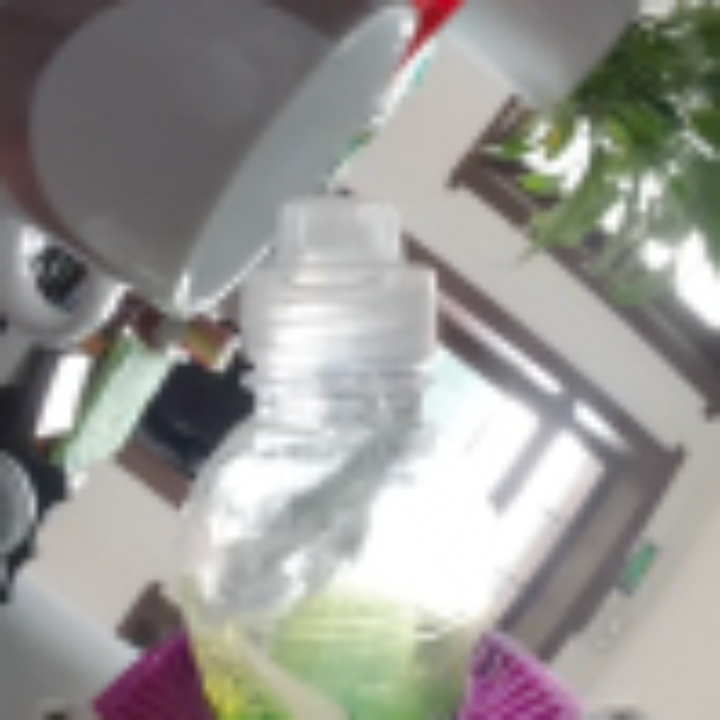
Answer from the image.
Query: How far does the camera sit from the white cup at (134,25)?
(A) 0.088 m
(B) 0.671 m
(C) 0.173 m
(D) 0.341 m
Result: A
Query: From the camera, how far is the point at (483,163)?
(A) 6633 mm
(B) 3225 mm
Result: B
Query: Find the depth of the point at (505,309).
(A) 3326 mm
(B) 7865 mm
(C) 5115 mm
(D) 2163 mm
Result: A
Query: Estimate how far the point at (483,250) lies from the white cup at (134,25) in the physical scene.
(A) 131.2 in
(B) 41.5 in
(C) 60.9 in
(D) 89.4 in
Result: A
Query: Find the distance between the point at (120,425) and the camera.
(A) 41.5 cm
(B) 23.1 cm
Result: A
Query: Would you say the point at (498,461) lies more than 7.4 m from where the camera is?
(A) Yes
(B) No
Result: B
